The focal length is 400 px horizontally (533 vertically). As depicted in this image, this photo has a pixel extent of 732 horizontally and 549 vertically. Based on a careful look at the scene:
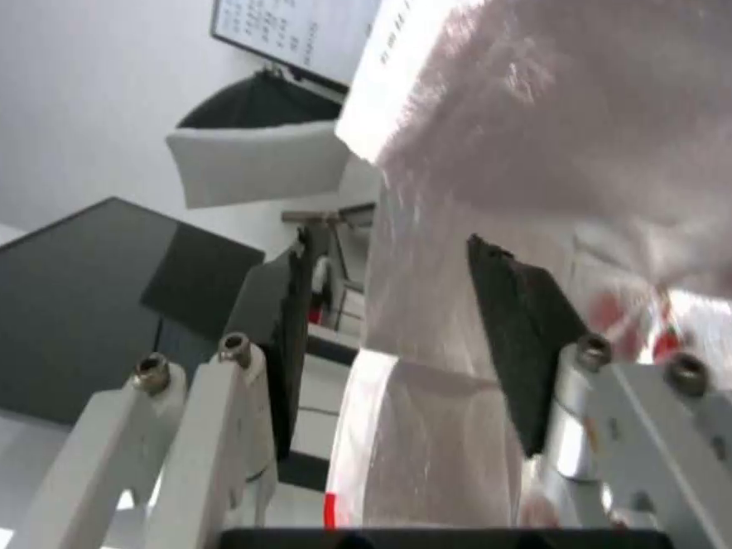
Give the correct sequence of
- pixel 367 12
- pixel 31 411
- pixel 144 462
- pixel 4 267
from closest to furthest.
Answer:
pixel 144 462 < pixel 31 411 < pixel 4 267 < pixel 367 12

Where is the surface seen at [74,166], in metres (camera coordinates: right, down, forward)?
(-1.710, -0.477, 2.309)

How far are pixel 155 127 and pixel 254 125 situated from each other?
1.22 meters

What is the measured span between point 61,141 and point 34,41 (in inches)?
15.58

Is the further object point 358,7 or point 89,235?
point 358,7

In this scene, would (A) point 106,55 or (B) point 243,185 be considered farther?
(A) point 106,55

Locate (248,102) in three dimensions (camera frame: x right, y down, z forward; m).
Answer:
(-0.440, -0.482, 1.484)

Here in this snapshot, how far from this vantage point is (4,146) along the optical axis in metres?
2.23

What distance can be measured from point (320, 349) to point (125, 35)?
179.0cm

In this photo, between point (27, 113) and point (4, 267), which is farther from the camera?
point (27, 113)

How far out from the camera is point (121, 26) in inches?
83.64

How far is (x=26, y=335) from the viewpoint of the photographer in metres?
0.76

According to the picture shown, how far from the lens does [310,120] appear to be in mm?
1567

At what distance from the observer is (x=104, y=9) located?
2.09 meters

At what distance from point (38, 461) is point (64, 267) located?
35.0 centimetres

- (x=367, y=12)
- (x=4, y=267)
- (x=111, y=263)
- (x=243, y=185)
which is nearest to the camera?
(x=4, y=267)

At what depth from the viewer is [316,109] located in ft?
5.28

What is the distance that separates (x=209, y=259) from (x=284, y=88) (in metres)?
0.64

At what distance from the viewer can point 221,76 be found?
2.27m

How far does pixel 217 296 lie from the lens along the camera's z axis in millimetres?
1171

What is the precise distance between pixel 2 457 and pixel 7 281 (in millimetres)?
273

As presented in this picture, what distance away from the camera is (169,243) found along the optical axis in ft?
4.17

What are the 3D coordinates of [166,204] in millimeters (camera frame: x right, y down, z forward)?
(-1233, -322, 2451)
